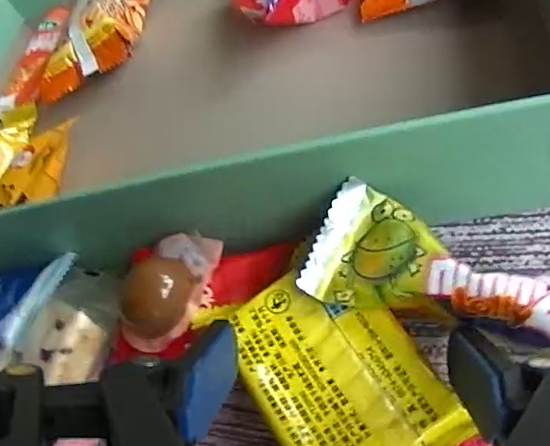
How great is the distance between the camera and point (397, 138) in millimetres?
159

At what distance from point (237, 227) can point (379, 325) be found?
68 millimetres

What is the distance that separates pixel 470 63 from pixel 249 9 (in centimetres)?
11.5

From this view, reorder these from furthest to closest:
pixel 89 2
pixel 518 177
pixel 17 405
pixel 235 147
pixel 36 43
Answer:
pixel 36 43 → pixel 89 2 → pixel 235 147 → pixel 518 177 → pixel 17 405

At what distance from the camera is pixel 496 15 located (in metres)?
0.232

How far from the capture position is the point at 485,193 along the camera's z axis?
0.179m

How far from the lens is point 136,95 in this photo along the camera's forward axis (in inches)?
12.35

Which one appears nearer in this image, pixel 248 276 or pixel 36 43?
pixel 248 276

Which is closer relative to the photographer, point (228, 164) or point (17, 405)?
point (17, 405)

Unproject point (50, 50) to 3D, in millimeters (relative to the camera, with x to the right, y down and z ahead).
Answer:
(-166, -123, 380)

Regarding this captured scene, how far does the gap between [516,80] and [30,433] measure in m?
0.212

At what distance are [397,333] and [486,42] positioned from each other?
141mm

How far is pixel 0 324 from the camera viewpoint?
0.727ft

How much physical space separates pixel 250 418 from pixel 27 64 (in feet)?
1.024

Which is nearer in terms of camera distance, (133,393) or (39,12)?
(133,393)

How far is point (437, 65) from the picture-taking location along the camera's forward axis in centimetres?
23.3

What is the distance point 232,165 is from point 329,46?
119 millimetres

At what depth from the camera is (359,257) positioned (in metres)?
0.169

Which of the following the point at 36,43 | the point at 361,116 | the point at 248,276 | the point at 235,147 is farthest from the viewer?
the point at 36,43

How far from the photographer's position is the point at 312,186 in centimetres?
18.3

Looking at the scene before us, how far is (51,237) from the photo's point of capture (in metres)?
0.233

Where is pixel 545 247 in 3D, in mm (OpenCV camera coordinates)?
(91, 9, 177)

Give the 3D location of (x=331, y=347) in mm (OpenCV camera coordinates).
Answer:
(17, 38, 168)
